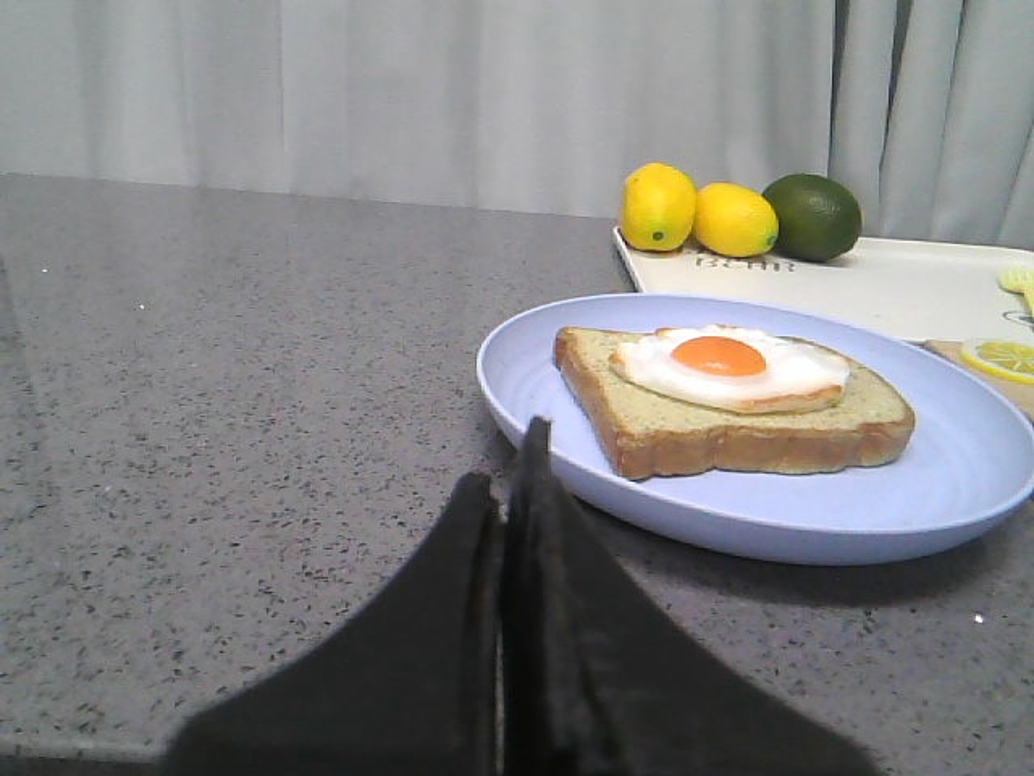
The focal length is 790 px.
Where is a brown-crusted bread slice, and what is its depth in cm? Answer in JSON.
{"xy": [651, 435], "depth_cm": 30.1}
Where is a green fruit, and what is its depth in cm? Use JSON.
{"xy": [819, 214], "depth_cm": 62.8}
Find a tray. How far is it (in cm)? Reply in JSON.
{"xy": [907, 290], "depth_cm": 59.8}
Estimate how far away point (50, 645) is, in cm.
21.5
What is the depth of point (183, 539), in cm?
26.2
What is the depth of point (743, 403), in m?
0.319
